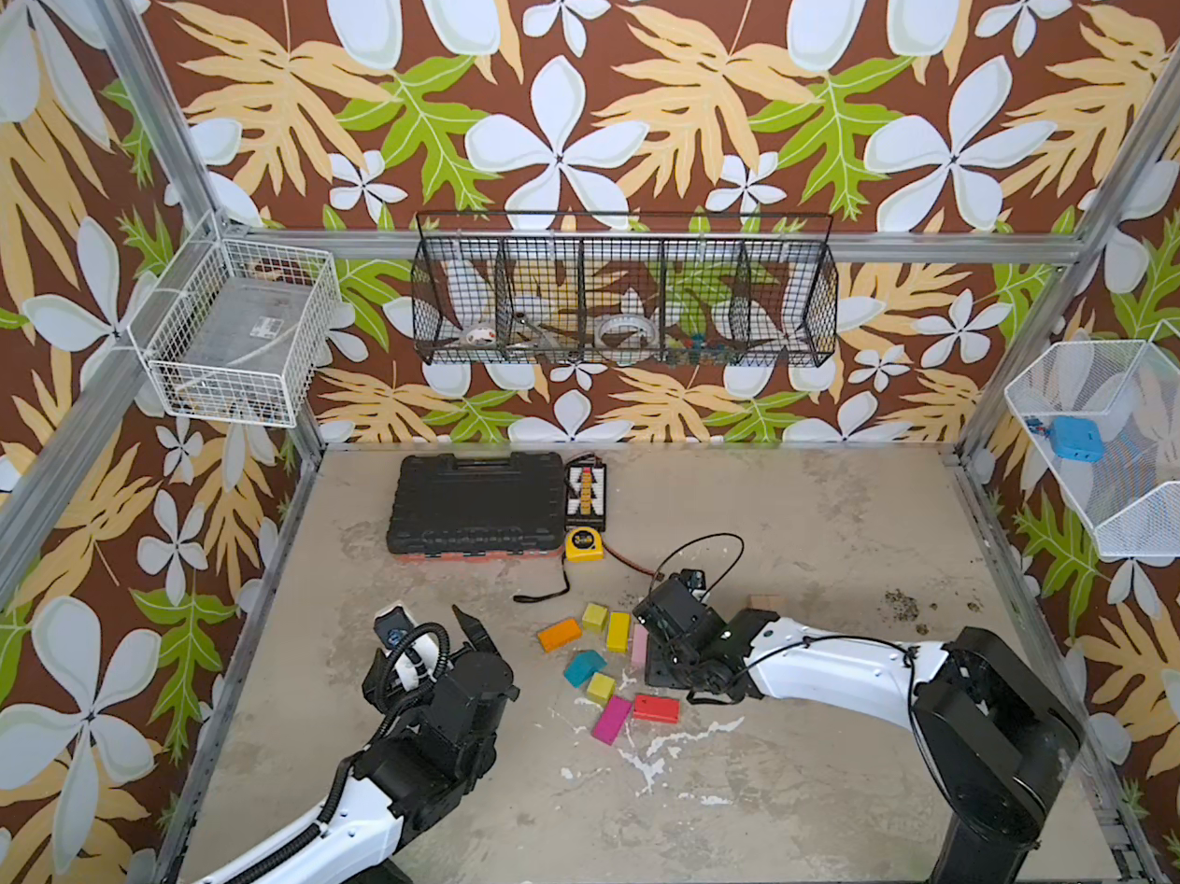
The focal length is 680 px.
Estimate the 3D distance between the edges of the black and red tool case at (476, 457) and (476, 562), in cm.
19.7
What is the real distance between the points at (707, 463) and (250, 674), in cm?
79.2
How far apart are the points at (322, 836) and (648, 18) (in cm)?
86.2
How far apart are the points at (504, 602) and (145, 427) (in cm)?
50.7
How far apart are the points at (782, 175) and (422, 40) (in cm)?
45.9
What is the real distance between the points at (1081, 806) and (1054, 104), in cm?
86.0
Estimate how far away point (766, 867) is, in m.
0.806
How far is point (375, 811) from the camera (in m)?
0.560
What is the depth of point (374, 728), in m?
0.661
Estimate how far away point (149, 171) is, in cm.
82.3
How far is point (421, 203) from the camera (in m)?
0.918
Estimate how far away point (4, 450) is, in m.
0.617
